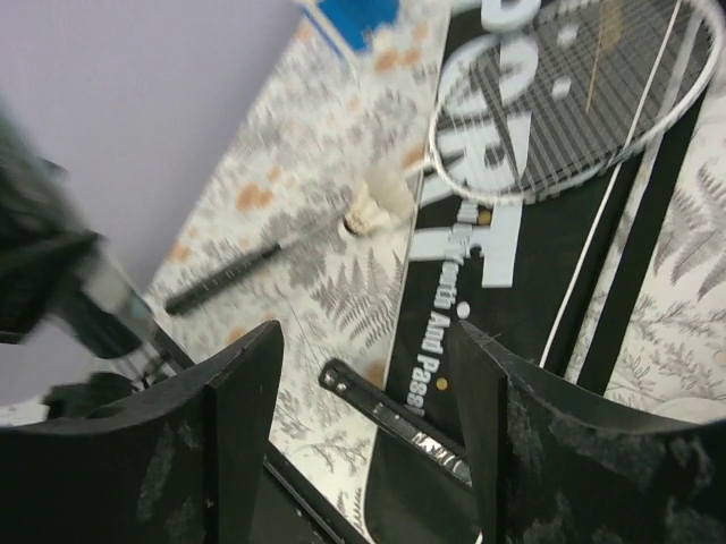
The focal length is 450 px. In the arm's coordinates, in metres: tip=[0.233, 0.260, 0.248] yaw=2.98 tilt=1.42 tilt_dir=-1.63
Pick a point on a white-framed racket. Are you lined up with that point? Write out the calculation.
White-framed racket: at (535, 129)
Where the gripper would land if it went straight down: (542, 429)
Error right in the picture ≈ 0.046 m
Error up in the picture ≈ 0.251 m
Picture right, in the arm's axes = (cos(yaw), sin(yaw)) = (cos(2.98), sin(2.98)) = (-0.987, 0.161)
Picture up, in the arm's axes = (-sin(yaw), cos(yaw)) = (-0.161, -0.987)
Move = error right × picture right + error up × picture up = 0.046 × (-0.987, 0.161) + 0.251 × (-0.161, -0.987) = (-0.086, -0.240) m
Target = tip + move = (0.233, 0.260) + (-0.086, -0.240) = (0.147, 0.020) m
Length of the move = √((-0.086)² + (-0.240)²) = 0.255 m
Lined up (within 0.02 m)? 0.255 ≥ 0.02, so no
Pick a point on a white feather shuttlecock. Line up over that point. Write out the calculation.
White feather shuttlecock: at (383, 203)
Where the gripper would land if it went straight down: (542, 429)
Error right in the picture ≈ -0.107 m
Error up in the picture ≈ 0.230 m
Picture right, in the arm's axes = (cos(yaw), sin(yaw)) = (cos(2.98), sin(2.98)) = (-0.987, 0.161)
Picture up, in the arm's axes = (-sin(yaw), cos(yaw)) = (-0.161, -0.987)
Move = error right × picture right + error up × picture up = -0.107 × (-0.987, 0.161) + 0.230 × (-0.161, -0.987) = (0.069, -0.244) m
Target = tip + move = (0.233, 0.260) + (0.069, -0.244) = (0.302, 0.016) m
Length of the move = √(0.069² + (-0.244)²) = 0.254 m
Lined up before moving (within 0.02 m)? 0.254 ≥ 0.02, so no
